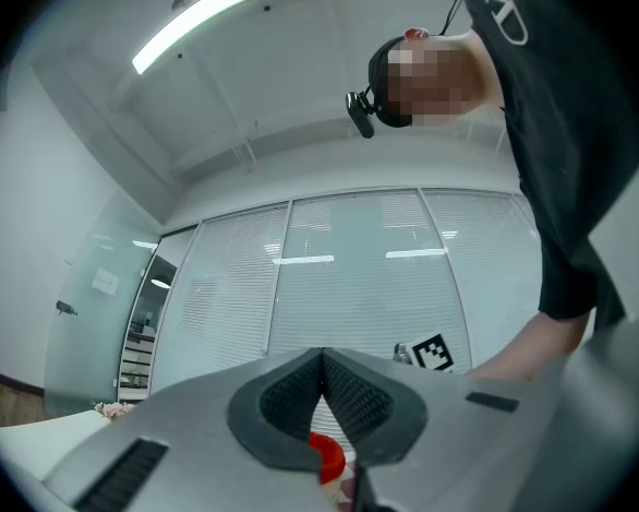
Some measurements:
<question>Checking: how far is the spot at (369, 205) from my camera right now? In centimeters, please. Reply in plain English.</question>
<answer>In camera coordinates, the spot at (369, 205) has a depth of 121.8 cm.</answer>
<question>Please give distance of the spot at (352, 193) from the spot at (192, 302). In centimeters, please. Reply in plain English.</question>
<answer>In the real scene, the spot at (352, 193) and the spot at (192, 302) are separated by 157.7 cm, point to point.</answer>
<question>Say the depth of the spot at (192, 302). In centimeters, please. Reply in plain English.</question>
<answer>The spot at (192, 302) is at a depth of 108.4 cm.</answer>
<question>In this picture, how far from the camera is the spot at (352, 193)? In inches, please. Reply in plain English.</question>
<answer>The distance from the camera to the spot at (352, 193) is 51.7 in.</answer>
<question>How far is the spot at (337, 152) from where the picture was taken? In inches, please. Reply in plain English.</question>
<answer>The range from the camera to the spot at (337, 152) is 68.9 in.</answer>
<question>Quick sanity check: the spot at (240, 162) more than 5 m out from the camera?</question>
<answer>no</answer>
